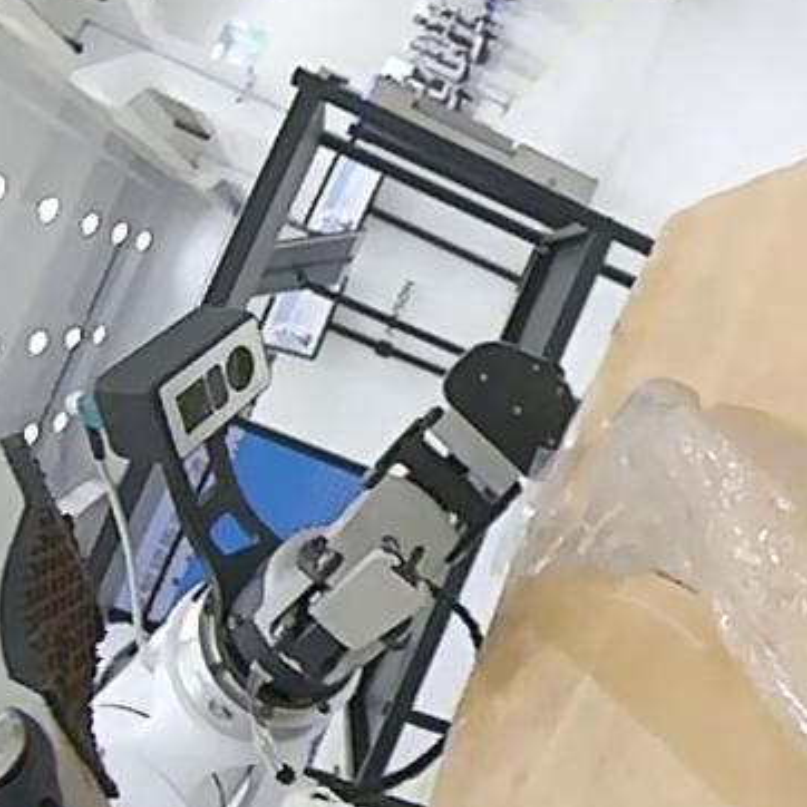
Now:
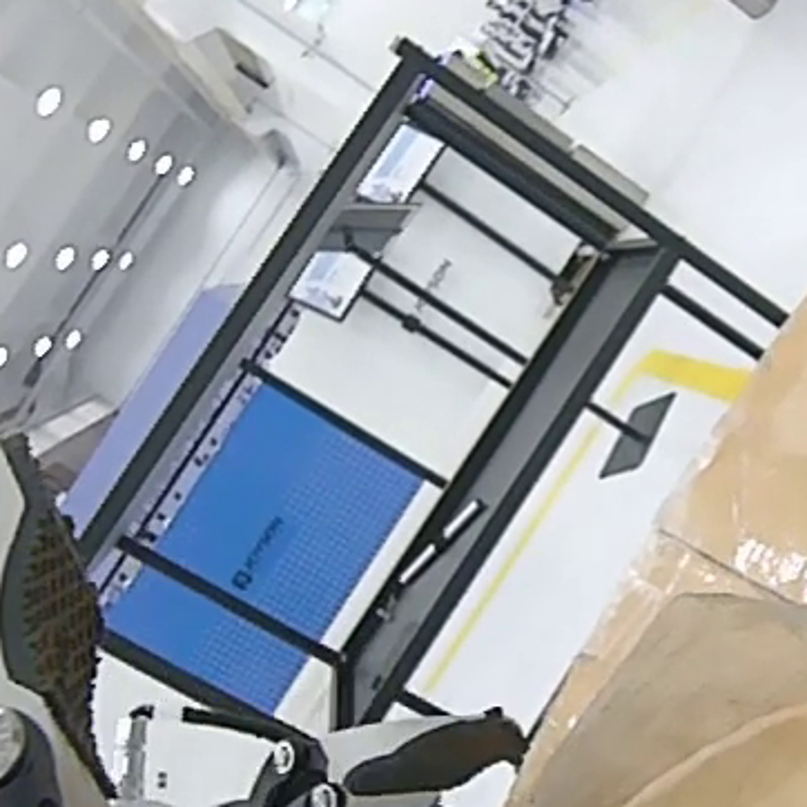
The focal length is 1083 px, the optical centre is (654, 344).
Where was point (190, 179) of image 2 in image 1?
[148, 243]
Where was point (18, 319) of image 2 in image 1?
[2, 411]
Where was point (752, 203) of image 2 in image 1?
[703, 176]
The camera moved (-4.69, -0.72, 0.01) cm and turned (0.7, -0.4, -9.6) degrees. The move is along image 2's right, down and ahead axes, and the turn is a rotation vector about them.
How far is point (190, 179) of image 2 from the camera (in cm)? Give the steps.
Same point in image 1: (148, 243)
Lens distortion: small
Corrected for the turn = (148, 243) rotated by (-0.7, 0.4, 9.6) degrees = (181, 175)
Shift in x = 181 - 190 = -9 px, too small to triangulate
Depth ~ 572.9 cm
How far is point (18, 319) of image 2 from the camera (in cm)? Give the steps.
Same point in image 1: (2, 411)
Lens distortion: small
Corrected for the turn = (2, 411) rotated by (-0.7, 0.4, 9.6) degrees = (9, 315)
Shift in x = 9 - 18 = -9 px, too small to triangulate
Depth ~ 581.0 cm
